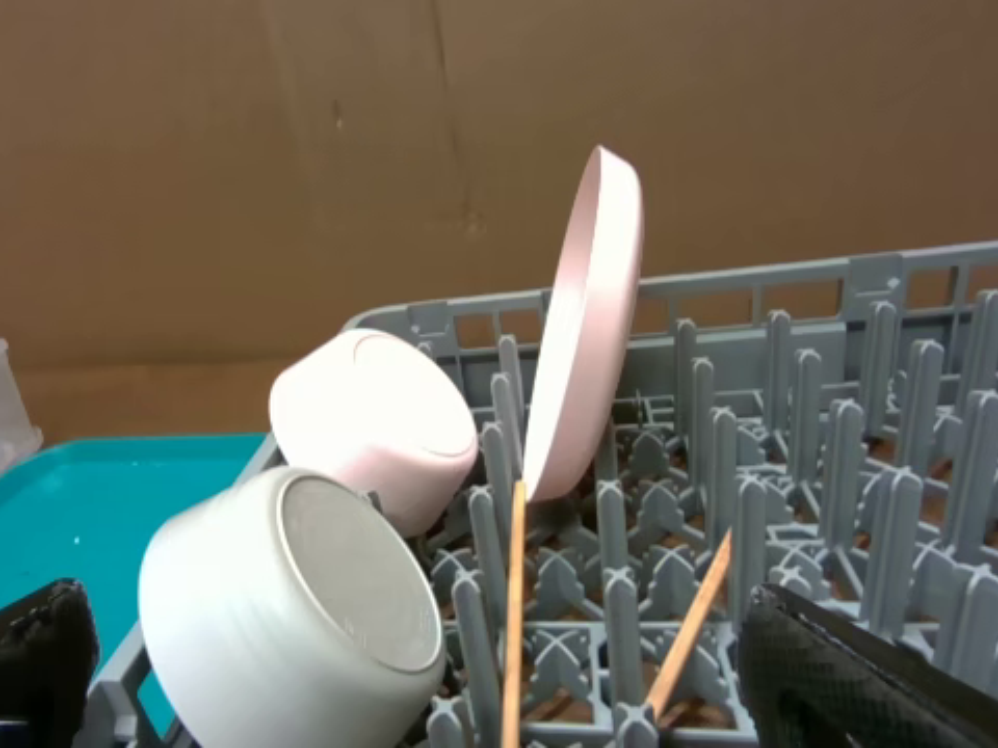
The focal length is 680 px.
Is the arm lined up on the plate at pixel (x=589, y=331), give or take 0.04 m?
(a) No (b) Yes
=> a
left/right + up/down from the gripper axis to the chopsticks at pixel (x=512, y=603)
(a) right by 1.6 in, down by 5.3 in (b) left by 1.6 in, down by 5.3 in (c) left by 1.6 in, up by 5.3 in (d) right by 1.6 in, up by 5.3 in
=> a
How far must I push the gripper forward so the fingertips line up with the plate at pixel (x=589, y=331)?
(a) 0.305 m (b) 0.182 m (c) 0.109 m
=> b
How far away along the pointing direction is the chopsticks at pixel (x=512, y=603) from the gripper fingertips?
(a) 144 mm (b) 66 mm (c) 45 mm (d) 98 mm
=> a
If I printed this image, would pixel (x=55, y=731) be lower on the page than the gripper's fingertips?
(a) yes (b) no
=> a
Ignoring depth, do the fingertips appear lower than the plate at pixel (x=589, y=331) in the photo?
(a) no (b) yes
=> b
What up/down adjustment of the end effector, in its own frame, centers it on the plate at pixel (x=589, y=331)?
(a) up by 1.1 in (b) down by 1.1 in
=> b
